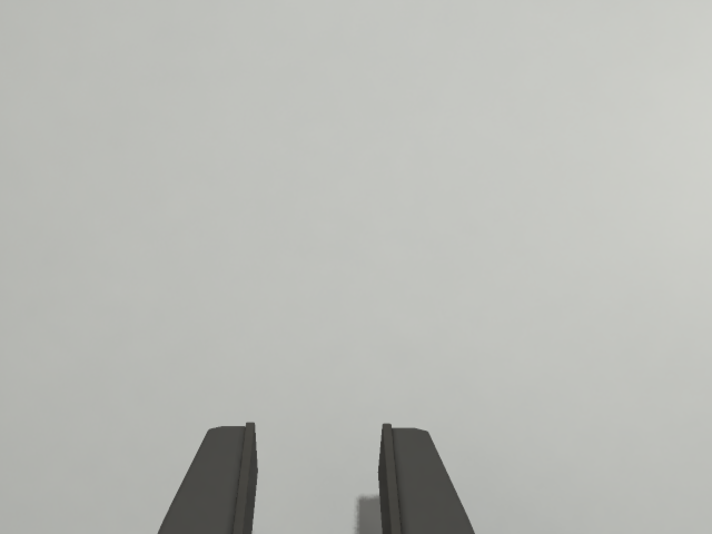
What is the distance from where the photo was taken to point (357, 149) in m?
0.133

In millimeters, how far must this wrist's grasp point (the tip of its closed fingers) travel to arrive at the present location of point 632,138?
72

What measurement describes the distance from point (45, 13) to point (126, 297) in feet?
0.255

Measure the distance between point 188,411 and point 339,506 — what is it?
34 mm

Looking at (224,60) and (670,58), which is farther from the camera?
(224,60)

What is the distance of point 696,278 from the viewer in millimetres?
110

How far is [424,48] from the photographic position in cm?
13.4

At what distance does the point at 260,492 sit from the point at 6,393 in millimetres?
60

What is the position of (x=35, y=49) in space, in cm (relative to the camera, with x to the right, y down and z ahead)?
(-7.6, -5.2, 16.5)

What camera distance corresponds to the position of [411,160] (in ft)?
0.424

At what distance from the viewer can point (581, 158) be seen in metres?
0.120

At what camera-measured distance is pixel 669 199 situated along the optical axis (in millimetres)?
115

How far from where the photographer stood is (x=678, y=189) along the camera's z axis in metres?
0.115

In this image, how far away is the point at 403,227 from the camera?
12.6 centimetres

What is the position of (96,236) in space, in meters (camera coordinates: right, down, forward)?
(-0.054, -0.006, 0.146)

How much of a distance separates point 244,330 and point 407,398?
33 millimetres

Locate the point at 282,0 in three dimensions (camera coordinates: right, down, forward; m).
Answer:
(-0.016, -0.056, 0.147)

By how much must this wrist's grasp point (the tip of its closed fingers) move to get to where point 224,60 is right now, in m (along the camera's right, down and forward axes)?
(-0.022, -0.069, 0.048)

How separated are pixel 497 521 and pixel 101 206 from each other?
3.91 inches

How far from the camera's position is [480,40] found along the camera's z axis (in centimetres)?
13.1

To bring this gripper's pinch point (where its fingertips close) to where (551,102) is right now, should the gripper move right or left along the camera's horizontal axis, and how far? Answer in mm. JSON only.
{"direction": "right", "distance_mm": 39}

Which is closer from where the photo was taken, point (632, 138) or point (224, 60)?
point (632, 138)

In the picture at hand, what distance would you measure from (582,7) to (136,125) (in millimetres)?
92
